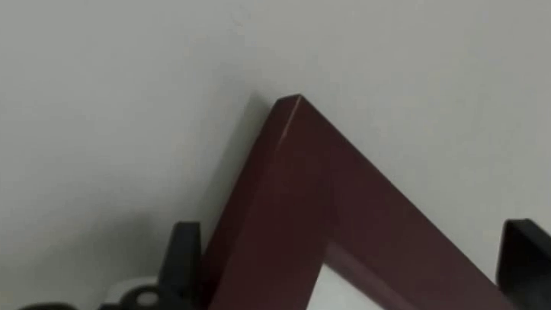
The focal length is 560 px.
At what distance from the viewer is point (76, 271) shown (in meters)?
0.148

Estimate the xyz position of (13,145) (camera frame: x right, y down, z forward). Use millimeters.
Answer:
(-67, -2, 140)

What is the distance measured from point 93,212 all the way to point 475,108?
21.2 centimetres

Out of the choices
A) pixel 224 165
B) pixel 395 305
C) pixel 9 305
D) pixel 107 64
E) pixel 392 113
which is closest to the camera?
pixel 9 305

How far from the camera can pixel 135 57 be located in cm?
16.5

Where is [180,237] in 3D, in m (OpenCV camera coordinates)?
(-0.024, 0.021, 0.142)

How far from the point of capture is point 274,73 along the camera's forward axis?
0.663ft

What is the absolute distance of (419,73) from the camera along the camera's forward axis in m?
0.263

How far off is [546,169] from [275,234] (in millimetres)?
232

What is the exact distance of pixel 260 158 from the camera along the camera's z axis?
0.601 ft

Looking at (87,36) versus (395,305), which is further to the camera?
(395,305)

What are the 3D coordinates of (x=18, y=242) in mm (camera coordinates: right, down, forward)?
(-65, 22, 139)

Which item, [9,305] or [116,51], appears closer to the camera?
[9,305]

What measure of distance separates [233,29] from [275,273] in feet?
0.273

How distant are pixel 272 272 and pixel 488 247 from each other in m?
0.163

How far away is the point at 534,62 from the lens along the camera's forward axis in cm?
34.3

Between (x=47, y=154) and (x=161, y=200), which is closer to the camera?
(x=47, y=154)

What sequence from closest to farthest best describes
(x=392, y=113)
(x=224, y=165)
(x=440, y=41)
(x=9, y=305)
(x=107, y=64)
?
1. (x=9, y=305)
2. (x=107, y=64)
3. (x=224, y=165)
4. (x=392, y=113)
5. (x=440, y=41)

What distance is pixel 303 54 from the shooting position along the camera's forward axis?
8.39 inches

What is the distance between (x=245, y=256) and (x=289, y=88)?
6.9 centimetres

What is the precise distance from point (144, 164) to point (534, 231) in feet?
0.361

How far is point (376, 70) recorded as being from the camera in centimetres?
24.1

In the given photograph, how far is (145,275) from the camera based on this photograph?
0.527 feet
